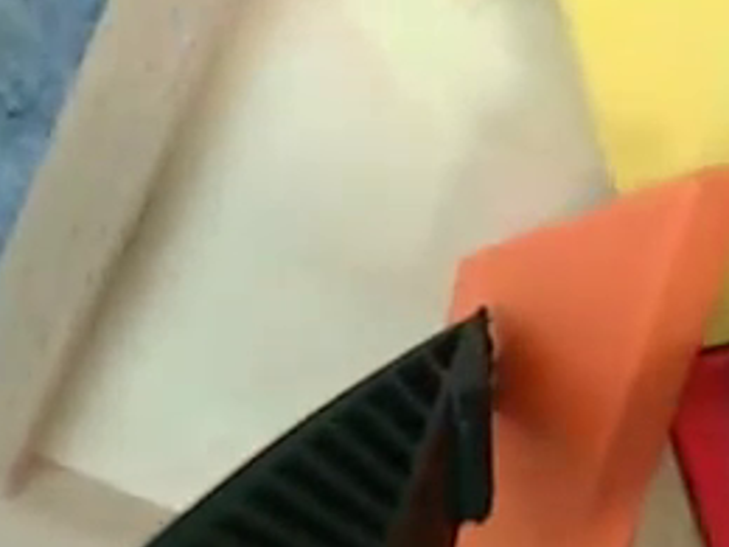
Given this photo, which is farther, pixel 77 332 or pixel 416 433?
pixel 77 332

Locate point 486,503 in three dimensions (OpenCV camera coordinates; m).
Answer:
(0.011, 0.022, 0.121)

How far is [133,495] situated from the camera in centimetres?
15.5

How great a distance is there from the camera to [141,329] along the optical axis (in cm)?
14.1

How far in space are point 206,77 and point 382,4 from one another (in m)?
0.018

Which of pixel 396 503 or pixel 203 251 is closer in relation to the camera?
pixel 396 503

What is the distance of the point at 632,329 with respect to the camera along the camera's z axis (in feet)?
0.366

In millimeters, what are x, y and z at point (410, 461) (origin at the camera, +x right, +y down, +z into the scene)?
(4, 16, 108)

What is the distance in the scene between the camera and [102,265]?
13.1 cm

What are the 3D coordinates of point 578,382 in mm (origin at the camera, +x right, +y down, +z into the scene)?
(20, 10, 119)

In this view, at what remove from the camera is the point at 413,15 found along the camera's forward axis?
116 millimetres

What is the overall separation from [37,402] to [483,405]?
52mm

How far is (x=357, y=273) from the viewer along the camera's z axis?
0.133 meters

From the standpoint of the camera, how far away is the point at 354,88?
0.399ft

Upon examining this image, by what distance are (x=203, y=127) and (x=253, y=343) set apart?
0.086ft

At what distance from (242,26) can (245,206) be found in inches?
0.78

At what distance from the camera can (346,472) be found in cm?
10.6

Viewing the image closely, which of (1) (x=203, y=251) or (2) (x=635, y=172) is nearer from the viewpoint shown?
(2) (x=635, y=172)

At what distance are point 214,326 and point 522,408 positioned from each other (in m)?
0.035

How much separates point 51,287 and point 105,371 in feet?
0.051

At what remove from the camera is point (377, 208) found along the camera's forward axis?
0.423 feet
